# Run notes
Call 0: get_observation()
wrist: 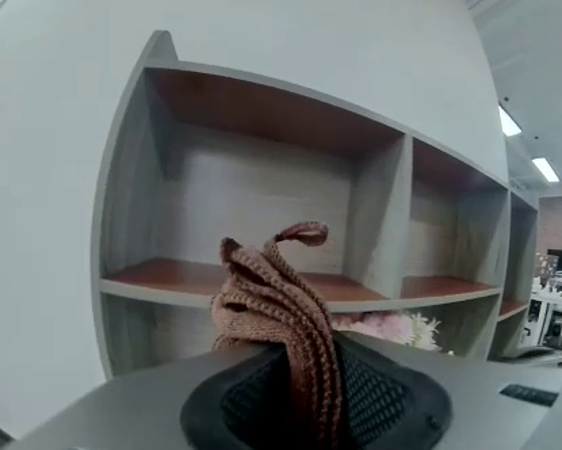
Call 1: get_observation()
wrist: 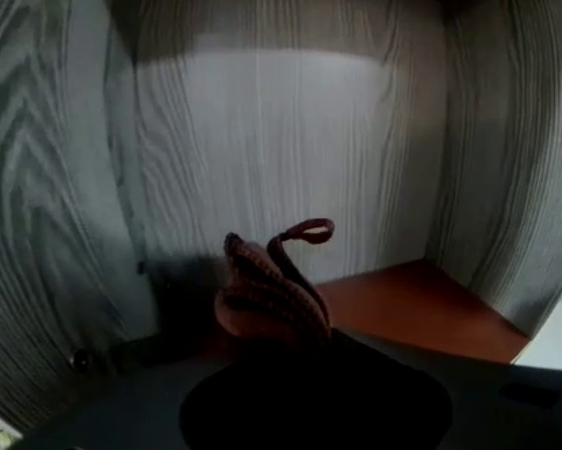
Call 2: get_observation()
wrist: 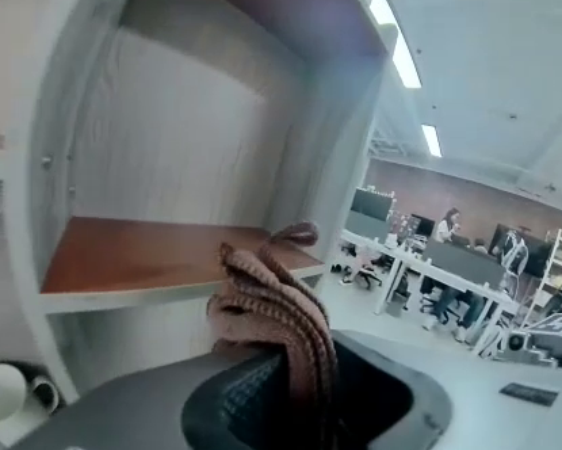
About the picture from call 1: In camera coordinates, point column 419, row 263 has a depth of 17.3 centimeters.
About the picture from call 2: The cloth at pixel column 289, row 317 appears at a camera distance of 9.3 centimeters.
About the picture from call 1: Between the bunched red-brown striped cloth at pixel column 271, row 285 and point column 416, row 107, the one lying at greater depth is point column 416, row 107.
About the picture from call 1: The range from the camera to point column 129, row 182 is 12.5 centimeters.
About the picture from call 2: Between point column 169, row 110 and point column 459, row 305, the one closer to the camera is point column 169, row 110.
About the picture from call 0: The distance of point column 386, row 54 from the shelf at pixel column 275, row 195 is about 46.2 centimeters.
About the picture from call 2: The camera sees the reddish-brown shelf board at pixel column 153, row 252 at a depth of 15.8 centimeters.
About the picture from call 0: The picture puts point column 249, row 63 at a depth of 32.9 centimeters.
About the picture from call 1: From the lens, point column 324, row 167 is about 14.1 centimeters away.
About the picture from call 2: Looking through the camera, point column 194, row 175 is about 23.7 centimeters away.
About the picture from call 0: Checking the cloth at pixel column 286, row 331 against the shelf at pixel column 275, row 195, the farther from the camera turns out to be the shelf.
